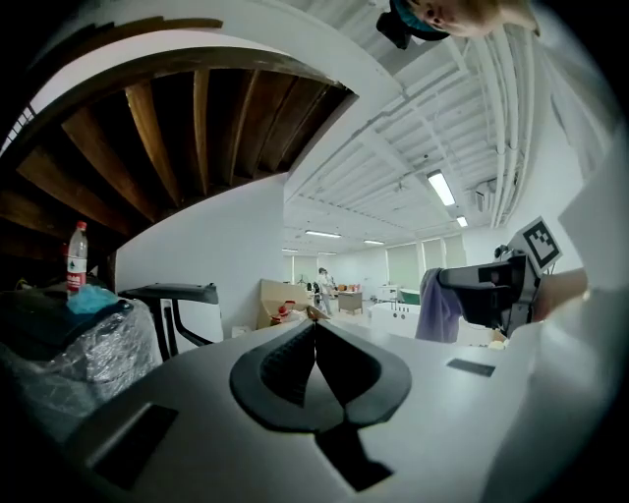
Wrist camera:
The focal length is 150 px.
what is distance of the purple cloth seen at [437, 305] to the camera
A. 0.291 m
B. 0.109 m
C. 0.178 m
C.
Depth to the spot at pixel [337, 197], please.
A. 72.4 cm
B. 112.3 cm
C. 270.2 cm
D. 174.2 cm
C.
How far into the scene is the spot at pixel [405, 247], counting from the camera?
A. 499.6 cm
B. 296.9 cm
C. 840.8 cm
A.
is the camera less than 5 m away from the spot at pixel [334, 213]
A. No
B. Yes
B.
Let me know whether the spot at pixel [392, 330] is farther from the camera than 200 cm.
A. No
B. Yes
B.
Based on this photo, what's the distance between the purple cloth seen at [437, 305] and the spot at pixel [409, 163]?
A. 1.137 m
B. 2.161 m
B.
